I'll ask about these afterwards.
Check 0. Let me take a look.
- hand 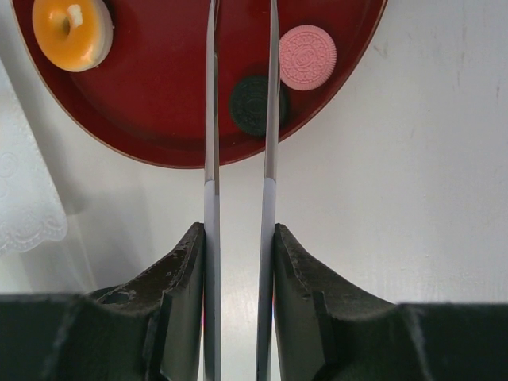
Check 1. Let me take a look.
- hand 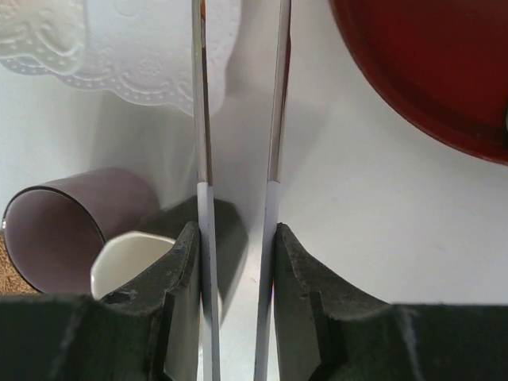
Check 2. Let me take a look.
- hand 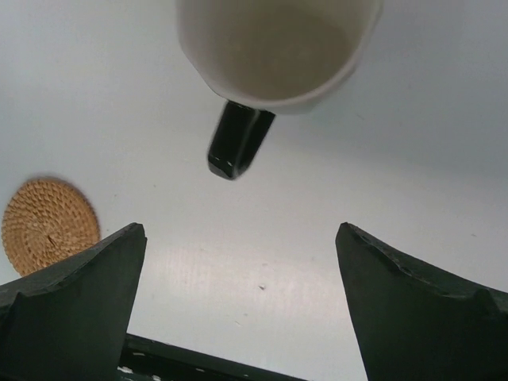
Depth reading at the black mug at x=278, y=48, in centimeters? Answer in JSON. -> {"value_cm": 23.6}
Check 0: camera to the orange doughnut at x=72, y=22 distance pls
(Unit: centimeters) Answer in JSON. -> {"value_cm": 25.8}
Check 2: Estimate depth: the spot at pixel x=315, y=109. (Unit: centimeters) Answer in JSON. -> {"value_cm": 24.5}
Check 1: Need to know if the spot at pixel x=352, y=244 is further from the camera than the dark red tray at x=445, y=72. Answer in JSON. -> {"value": true}
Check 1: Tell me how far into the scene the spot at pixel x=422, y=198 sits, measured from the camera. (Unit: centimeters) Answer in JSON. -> {"value_cm": 25.9}
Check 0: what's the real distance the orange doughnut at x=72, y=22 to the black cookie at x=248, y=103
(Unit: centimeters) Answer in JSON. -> {"value_cm": 15.0}
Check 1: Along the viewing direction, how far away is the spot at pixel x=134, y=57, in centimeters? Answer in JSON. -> {"value_cm": 27.2}
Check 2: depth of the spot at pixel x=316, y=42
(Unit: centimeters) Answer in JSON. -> {"value_cm": 23.6}
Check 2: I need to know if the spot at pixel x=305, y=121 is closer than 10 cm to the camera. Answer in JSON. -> {"value": false}
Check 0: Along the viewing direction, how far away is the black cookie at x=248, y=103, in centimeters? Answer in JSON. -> {"value_cm": 25.8}
